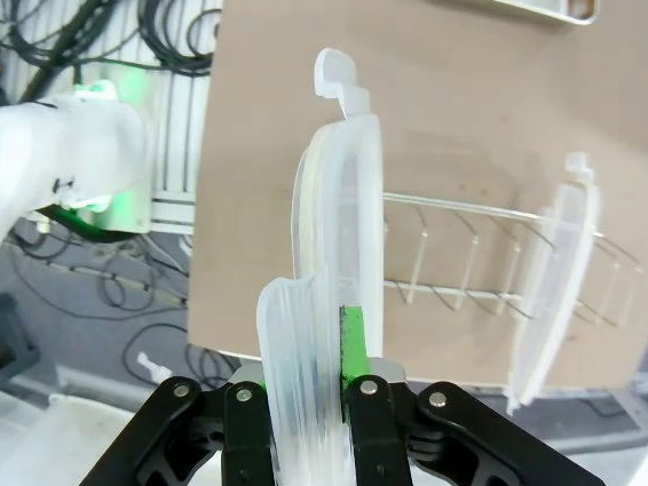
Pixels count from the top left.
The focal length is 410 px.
Pixel [599, 468] is more remote from the camera than pixel [66, 185] by 109.4 centimetres.
